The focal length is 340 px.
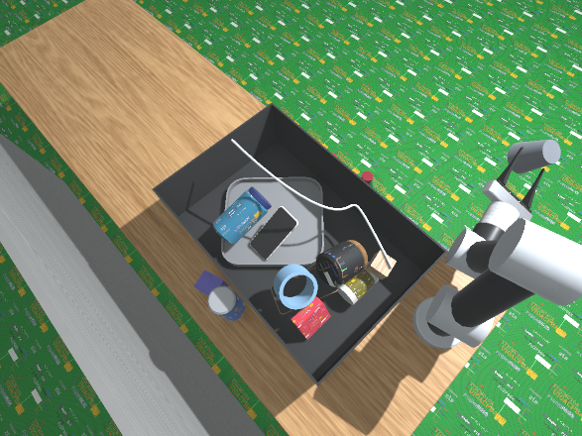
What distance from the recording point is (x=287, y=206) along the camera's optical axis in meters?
0.991

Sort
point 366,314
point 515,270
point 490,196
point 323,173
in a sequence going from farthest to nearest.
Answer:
1. point 323,173
2. point 366,314
3. point 490,196
4. point 515,270

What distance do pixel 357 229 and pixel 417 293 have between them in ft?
0.761

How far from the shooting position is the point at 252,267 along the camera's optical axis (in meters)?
0.929

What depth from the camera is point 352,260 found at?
0.782 metres

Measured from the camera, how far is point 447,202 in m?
1.796

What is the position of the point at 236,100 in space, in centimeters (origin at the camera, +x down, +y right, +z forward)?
(-40.8, -18.9, 118.2)

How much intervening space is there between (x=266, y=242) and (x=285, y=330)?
0.233 m

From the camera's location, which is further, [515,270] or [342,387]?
[342,387]

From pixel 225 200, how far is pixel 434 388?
0.736 metres

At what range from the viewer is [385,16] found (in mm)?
2415

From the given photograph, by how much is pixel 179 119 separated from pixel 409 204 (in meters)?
1.231

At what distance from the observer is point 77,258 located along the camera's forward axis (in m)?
1.139

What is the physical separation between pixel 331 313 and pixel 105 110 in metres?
1.033

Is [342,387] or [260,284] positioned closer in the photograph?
[342,387]

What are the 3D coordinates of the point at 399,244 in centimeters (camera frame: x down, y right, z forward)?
(7.1, 28.9, 90.1)

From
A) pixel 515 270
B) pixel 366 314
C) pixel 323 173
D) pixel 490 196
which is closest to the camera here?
pixel 515 270

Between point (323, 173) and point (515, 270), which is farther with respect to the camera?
point (323, 173)

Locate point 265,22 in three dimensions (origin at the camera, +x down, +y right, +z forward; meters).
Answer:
(-1.416, -0.185, 2.457)

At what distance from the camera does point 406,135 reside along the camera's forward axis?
6.520 ft

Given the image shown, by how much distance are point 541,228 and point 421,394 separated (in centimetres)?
50.0

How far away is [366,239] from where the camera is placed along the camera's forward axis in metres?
0.944

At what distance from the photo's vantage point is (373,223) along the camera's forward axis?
94.1 cm
